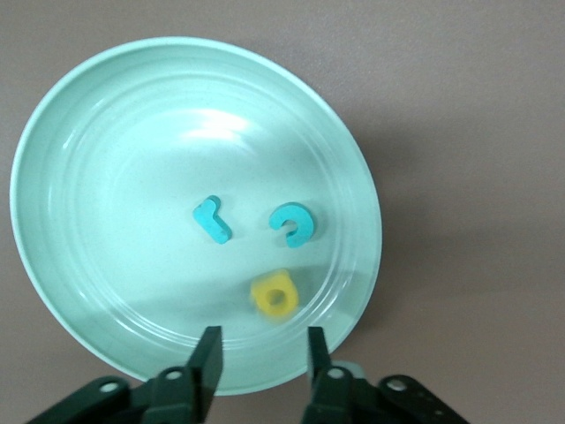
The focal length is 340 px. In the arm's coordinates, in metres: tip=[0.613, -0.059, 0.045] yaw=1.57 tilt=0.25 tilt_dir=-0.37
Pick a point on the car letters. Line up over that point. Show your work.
Car letters: pixel (285, 220)
Spot straight below the gripper: (272, 304)
Gap right in the picture ≈ 0.008 m
Gap up in the picture ≈ 0.050 m
Picture right, in the arm's axes = (cos(yaw), sin(yaw)) = (cos(1.57), sin(1.57)) = (0.001, 1.000)
Picture up, in the arm's axes = (-sin(yaw), cos(yaw)) = (-1.000, 0.001)
Move = gap right × picture right + gap up × picture up = 0.008 × (0.001, 1.000) + 0.050 × (-1.000, 0.001) = (-0.050, 0.008) m
New position = tip + move = (0.613, -0.059) + (-0.050, 0.008) = (0.563, -0.051) m
Distance to move = √((-0.050)² + 0.008²) = 0.051 m
Lined up before the move (within 0.02 m)? 0.051 ≥ 0.02, so no
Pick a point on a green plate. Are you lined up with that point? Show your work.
Green plate: pixel (79, 132)
Spot straight below the gripper: (272, 304)
Gap right in the picture ≈ -0.099 m
Gap up in the picture ≈ 0.098 m
Picture right, in the arm's axes = (cos(yaw), sin(yaw)) = (cos(1.57), sin(1.57)) = (0.001, 1.000)
Picture up, in the arm's axes = (-sin(yaw), cos(yaw)) = (-1.000, 0.001)
Move = gap right × picture right + gap up × picture up = -0.099 × (0.001, 1.000) + 0.098 × (-1.000, 0.001) = (-0.098, -0.099) m
New position = tip + move = (0.613, -0.059) + (-0.098, -0.099) = (0.515, -0.158) m
Distance to move = √((-0.098)² + (-0.099)²) = 0.139 m
Lined up (within 0.02 m)? 0.139 ≥ 0.02, so no
